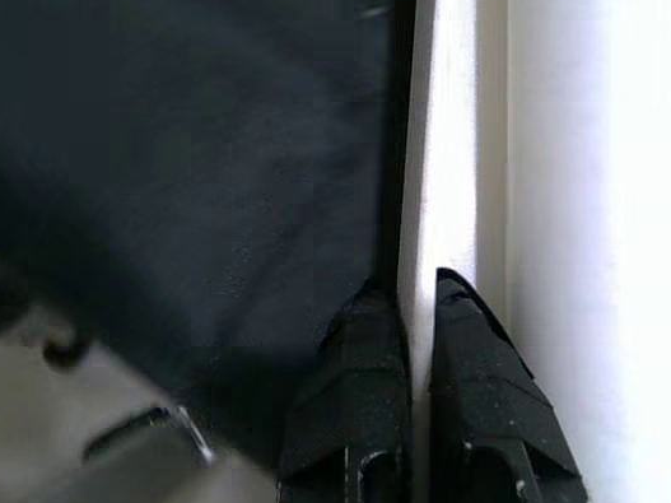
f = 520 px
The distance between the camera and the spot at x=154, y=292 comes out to one hundred two millimetres.
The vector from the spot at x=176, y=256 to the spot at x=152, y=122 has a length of thirty millimetres.
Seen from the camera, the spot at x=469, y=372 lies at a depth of sixty-seven millimetres.
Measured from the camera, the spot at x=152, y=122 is one hundred ten millimetres away.
